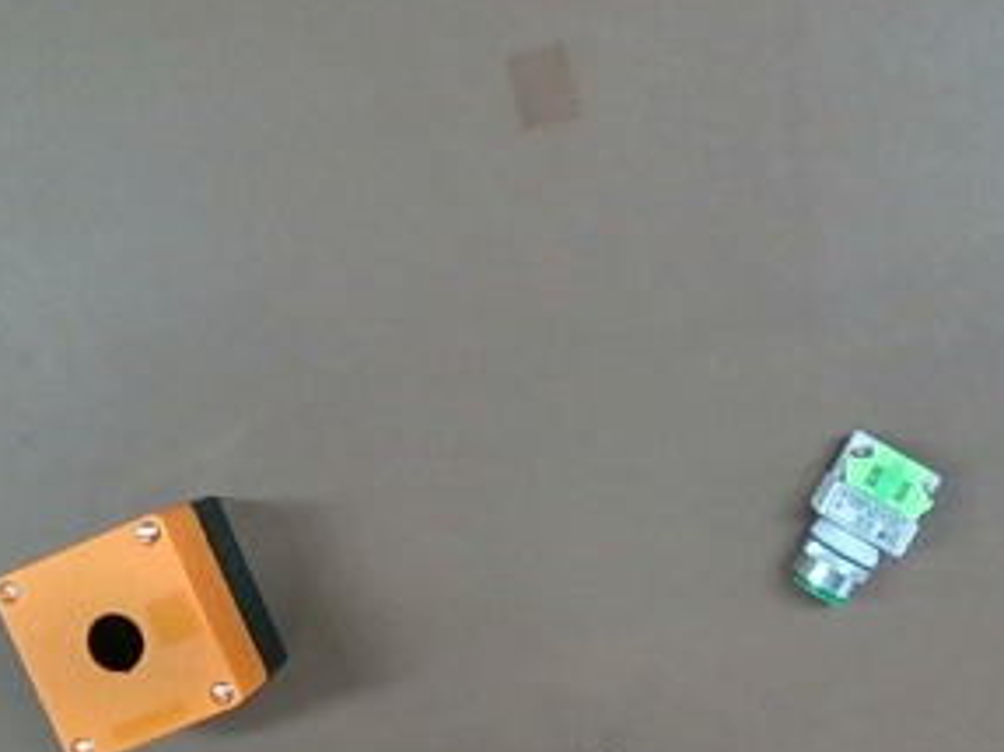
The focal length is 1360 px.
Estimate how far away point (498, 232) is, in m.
0.530
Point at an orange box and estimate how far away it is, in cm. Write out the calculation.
Position in the image: (145, 634)
Endpoints: (32, 679), (253, 582)
Size in the image = sqrt((253 - 32)^2 + (679 - 582)^2) = 241 px
Real size: about 8.8 cm
Depth = focal length * real size / size in the image = 1360 * 8.8 / 241 = 49.7 cm
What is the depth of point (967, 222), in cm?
52.5
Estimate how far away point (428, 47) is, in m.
0.522
